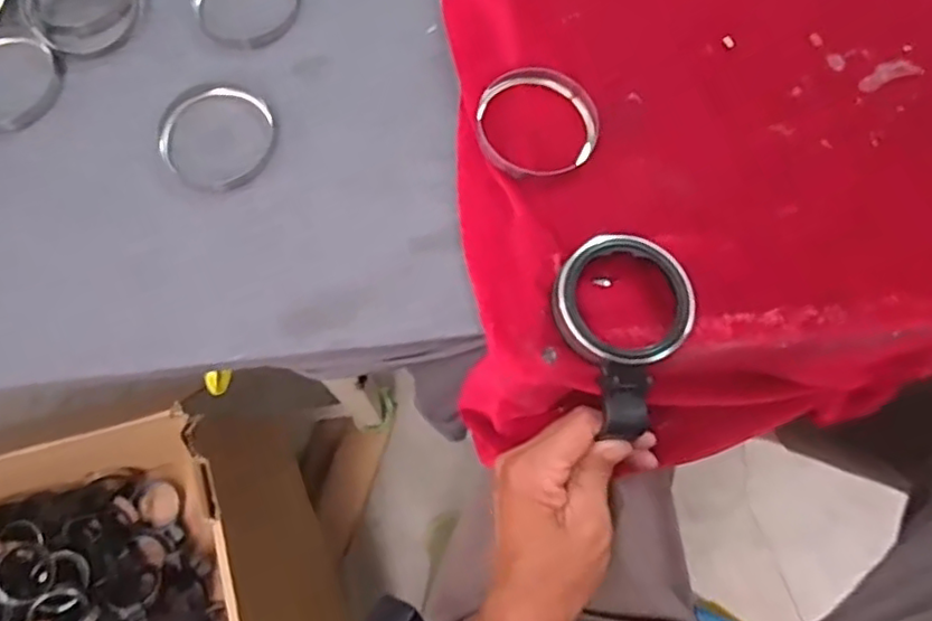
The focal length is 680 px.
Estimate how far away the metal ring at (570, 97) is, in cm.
40.4
